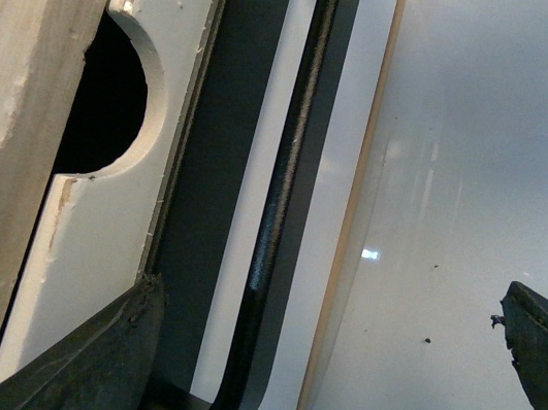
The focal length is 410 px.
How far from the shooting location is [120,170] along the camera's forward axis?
0.326 feet

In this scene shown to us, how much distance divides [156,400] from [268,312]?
39 mm

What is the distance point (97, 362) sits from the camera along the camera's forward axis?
7.3 cm

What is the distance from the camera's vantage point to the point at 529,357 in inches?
3.40

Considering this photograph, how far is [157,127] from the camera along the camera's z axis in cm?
10.6

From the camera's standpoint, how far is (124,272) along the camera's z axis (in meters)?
0.10

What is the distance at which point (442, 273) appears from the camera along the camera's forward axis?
236mm

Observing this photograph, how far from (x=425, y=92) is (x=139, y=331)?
0.787ft

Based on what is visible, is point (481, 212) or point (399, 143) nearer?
point (481, 212)

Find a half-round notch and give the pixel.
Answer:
[108,97]

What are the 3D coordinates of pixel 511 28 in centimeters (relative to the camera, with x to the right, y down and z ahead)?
(14.7, -10.9, 24.6)

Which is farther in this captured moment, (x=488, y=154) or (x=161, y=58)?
(x=488, y=154)

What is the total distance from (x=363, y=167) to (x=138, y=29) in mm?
195

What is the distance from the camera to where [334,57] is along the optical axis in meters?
0.10

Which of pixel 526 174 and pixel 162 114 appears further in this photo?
pixel 526 174

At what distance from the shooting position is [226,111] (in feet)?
0.38

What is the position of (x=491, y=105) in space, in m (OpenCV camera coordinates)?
(0.132, -0.060, 0.242)

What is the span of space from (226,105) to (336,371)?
7.83 inches
